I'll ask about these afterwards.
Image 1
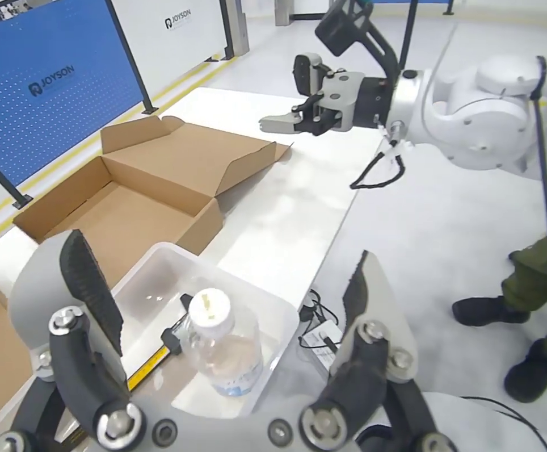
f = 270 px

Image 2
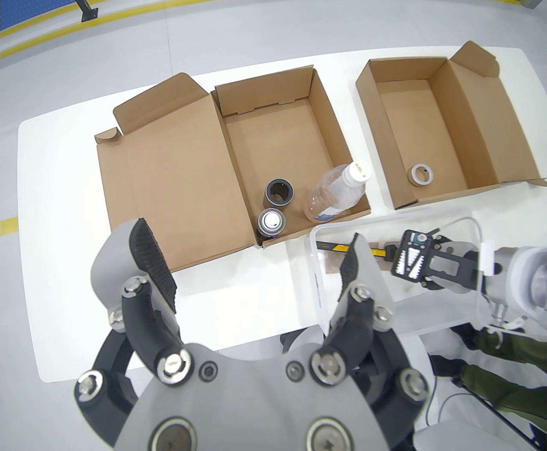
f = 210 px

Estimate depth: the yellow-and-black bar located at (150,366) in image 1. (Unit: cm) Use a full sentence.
The yellow-and-black bar located at (150,366) in image 1 sits 30.9 cm from the camera.

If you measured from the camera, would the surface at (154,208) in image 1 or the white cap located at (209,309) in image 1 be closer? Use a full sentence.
Between the surface at (154,208) in image 1 and the white cap located at (209,309) in image 1, the one that comes first in depth is the white cap located at (209,309) in image 1.

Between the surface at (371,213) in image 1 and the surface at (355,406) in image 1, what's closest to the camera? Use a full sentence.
Of the surface at (371,213) in image 1 and the surface at (355,406) in image 1, the lower depth value goes to the surface at (355,406) in image 1.

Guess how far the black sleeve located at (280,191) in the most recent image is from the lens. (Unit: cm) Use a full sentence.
The black sleeve located at (280,191) in the most recent image lies at roughly 38.0 cm from the camera.

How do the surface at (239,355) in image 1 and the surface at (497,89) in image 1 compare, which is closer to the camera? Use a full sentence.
Of the surface at (239,355) in image 1 and the surface at (497,89) in image 1, the lower depth value goes to the surface at (239,355) in image 1.

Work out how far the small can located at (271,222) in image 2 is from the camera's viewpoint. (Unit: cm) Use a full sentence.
The small can located at (271,222) in image 2 is at a depth of 32.0 cm.

